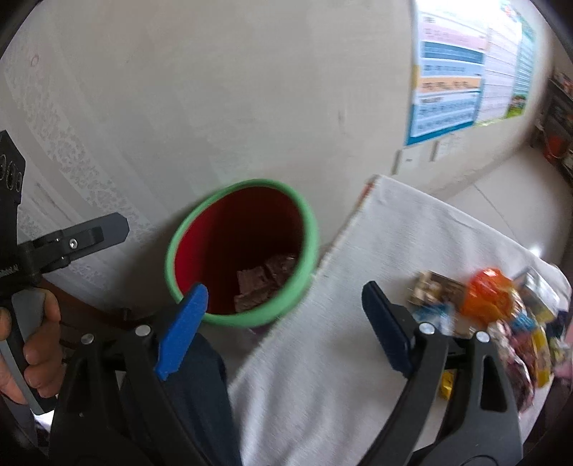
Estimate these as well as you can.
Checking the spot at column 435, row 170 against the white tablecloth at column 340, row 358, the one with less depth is the white tablecloth at column 340, row 358.
